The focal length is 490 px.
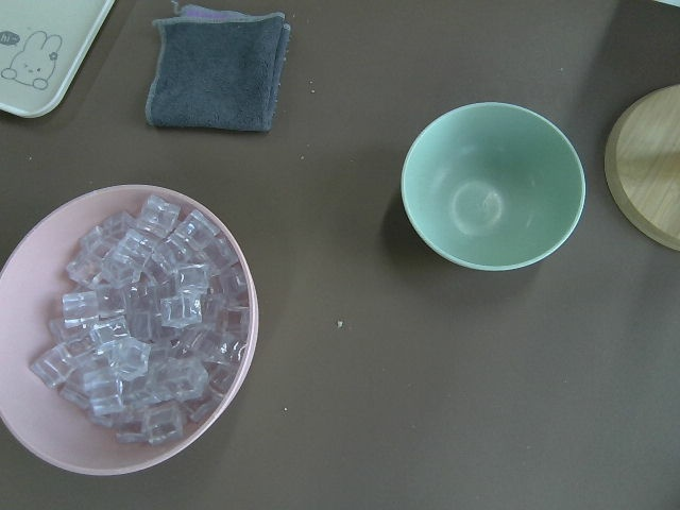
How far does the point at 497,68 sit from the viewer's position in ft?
1.48

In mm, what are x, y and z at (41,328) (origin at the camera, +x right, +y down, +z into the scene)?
(-237, 60, 389)

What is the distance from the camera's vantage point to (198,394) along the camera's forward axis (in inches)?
14.03

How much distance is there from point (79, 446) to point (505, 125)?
1.304 feet

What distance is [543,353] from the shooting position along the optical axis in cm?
39.1

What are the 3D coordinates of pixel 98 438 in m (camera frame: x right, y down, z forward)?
(-0.180, 0.137, 0.363)

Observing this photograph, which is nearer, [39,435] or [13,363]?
[39,435]

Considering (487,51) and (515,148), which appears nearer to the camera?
(515,148)

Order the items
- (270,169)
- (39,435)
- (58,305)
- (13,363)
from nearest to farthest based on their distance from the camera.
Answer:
(39,435) < (13,363) < (58,305) < (270,169)

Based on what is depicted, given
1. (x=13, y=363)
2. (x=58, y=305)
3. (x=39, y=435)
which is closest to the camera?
(x=39, y=435)

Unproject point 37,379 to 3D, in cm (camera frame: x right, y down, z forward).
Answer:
(-23.2, 9.6, 37.4)

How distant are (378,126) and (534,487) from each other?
32.4 centimetres

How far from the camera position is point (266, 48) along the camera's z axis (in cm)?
46.7

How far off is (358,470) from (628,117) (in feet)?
1.21

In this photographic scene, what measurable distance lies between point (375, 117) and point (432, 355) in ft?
0.72

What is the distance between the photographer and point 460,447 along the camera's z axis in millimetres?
381

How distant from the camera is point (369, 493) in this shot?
381 millimetres

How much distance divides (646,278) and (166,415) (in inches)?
15.19

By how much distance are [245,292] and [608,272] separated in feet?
0.95

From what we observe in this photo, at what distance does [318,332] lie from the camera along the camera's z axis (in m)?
0.41

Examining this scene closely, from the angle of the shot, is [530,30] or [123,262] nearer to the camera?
[123,262]

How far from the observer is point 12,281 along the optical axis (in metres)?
0.36

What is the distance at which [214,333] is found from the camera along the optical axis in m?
0.36
